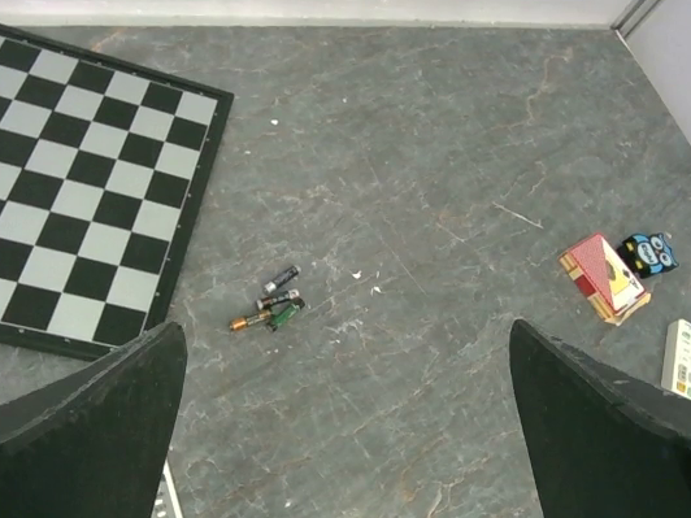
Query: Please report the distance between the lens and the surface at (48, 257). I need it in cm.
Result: 48 centimetres
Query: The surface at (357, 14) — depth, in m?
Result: 0.76 metres
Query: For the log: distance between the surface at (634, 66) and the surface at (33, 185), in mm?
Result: 873 millimetres
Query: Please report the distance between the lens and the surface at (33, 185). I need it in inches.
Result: 20 inches
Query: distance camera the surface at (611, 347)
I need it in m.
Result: 0.63 metres
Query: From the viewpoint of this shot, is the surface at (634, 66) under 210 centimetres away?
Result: yep
